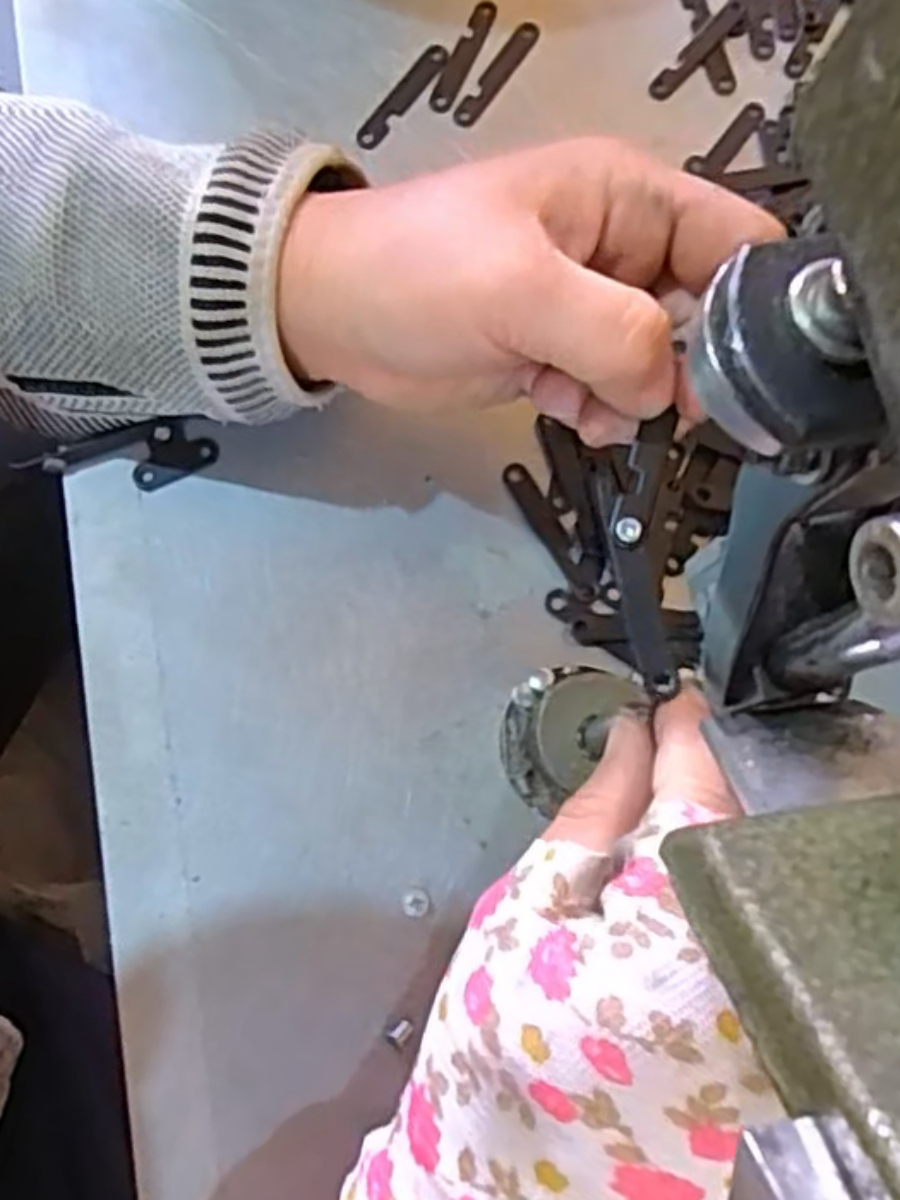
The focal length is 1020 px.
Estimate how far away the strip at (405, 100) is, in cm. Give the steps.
Edges: (445, 47), (358, 146)
True size ~ 4.9 cm
Apparent size = sqrt((445 - 358)**2 + (146 - 47)**2) = 132 px
Distance = focal length * true size / apparent size = 1020 * 4.9 / 132 = 37.9 cm
